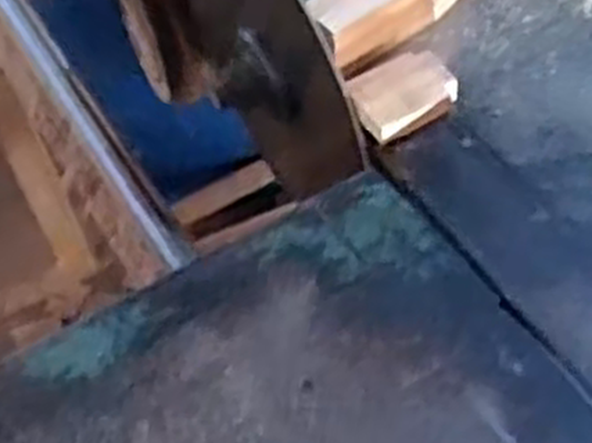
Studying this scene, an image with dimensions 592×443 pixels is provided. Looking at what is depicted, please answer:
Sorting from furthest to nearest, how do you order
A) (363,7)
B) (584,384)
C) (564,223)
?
1. (363,7)
2. (564,223)
3. (584,384)

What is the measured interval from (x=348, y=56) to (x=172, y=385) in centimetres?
24.3

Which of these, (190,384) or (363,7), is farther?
(363,7)

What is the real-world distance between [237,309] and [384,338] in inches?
3.33

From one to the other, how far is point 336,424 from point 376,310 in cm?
7.2

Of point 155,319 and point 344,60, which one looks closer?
point 155,319

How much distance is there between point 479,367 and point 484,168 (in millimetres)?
137

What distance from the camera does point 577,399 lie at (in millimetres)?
530

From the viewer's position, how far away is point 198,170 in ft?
4.737

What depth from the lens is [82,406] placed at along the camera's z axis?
1.840 ft

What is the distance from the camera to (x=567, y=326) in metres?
0.557

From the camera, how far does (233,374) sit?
1.834ft

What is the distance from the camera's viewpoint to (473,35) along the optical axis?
0.692m

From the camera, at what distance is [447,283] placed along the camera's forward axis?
582 mm

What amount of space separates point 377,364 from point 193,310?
11.0 cm

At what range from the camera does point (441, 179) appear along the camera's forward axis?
0.624 meters

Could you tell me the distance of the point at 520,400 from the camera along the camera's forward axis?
535 mm

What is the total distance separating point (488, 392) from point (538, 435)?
0.035 m

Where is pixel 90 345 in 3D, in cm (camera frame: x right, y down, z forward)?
(-11.2, 6.8, 58.2)

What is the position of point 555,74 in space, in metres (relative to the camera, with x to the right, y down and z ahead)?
(0.170, -0.097, 0.664)

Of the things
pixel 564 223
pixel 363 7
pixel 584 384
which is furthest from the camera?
pixel 363 7

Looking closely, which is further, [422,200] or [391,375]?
[422,200]

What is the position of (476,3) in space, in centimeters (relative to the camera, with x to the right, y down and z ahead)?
(12.6, -15.3, 70.9)
